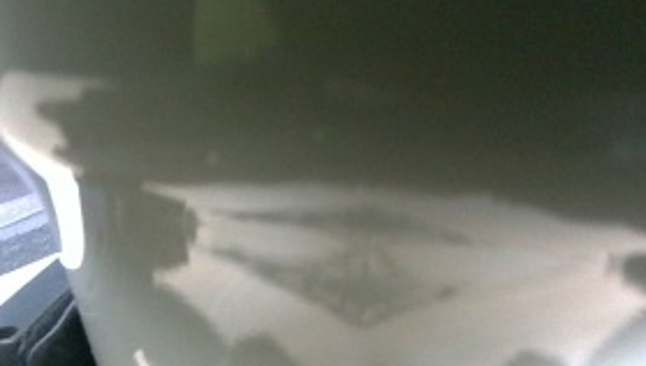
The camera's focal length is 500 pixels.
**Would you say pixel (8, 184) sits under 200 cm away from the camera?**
Yes.

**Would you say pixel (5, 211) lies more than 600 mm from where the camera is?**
Yes.

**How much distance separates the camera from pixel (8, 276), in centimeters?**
32.7 cm.

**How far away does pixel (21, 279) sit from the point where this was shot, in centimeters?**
32.4 cm.

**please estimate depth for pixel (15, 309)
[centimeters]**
6.8 cm.

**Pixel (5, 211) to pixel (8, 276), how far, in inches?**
52.4 in.

